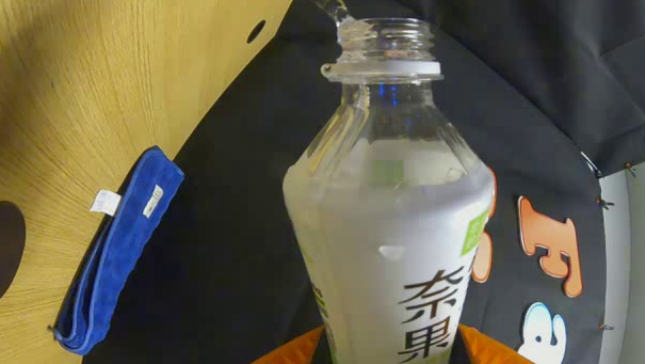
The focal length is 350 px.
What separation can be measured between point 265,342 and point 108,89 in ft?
1.39

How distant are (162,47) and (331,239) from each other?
327mm

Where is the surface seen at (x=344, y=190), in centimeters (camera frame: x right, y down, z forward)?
(0.5, 0.2, 7.4)

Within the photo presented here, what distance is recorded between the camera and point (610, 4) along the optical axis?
544 mm

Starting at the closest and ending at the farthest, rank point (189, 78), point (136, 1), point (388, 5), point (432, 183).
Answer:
point (432, 183)
point (136, 1)
point (189, 78)
point (388, 5)

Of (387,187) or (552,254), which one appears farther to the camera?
(552,254)

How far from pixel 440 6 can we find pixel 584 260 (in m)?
1.00

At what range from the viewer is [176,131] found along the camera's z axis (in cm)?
48.3

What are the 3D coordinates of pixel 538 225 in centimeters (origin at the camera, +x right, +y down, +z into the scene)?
(57.8, 14.0, 78.0)

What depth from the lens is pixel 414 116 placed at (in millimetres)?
80

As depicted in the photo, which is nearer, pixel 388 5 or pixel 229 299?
pixel 229 299

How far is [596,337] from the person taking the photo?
2.450ft

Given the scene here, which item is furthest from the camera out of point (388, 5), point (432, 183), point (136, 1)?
point (388, 5)

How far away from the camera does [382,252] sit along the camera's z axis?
0.239ft

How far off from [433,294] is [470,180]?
0.03 meters

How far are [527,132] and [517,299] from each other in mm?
560

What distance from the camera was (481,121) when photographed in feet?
2.60

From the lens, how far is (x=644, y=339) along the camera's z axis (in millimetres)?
811

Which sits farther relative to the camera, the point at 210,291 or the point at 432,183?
the point at 210,291

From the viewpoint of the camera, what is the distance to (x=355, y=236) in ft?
0.24

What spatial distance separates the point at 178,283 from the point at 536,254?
815 mm

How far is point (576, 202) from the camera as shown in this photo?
3.028 ft

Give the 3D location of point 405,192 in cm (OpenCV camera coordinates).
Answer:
(1.7, 0.3, 7.0)
